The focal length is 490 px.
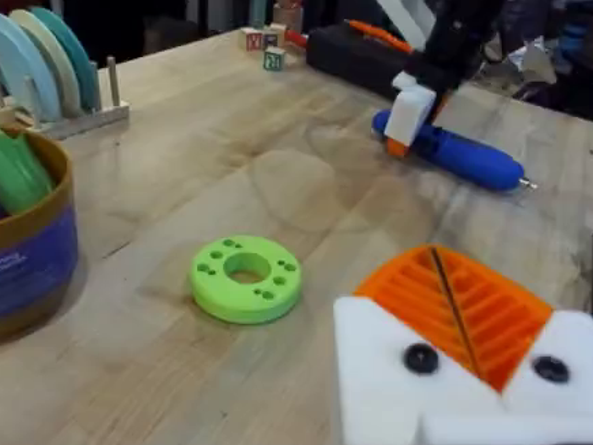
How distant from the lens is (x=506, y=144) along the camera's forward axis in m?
0.73

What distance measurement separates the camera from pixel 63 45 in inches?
21.09

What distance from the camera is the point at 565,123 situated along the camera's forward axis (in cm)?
85.3

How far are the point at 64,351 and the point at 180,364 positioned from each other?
0.250 feet

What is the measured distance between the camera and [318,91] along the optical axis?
31.52 inches

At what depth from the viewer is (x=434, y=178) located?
610 mm

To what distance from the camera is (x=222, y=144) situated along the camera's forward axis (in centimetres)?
60.6

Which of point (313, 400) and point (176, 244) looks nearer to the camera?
point (313, 400)

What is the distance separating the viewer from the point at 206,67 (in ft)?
2.69

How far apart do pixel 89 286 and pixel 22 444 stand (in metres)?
0.13

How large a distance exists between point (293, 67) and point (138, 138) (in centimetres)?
38.6

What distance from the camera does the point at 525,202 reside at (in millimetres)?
597

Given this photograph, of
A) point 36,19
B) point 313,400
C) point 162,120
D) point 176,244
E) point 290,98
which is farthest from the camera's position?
point 290,98

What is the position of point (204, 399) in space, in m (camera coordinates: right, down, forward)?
(-0.059, 0.113, 0.317)

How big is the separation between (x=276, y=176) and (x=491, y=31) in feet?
0.93

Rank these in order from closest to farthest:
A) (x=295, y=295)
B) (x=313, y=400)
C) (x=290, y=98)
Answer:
(x=313, y=400), (x=295, y=295), (x=290, y=98)

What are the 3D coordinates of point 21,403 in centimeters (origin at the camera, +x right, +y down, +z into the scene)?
(-16.5, 10.8, 29.9)

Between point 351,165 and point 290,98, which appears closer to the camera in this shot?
point 351,165

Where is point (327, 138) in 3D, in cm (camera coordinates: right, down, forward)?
(4.1, -11.2, 66.2)

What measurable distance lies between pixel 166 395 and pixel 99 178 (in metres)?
0.27

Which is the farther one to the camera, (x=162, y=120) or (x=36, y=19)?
(x=162, y=120)

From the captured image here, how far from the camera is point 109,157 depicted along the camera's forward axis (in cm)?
54.6

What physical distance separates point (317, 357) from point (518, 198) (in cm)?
37.8
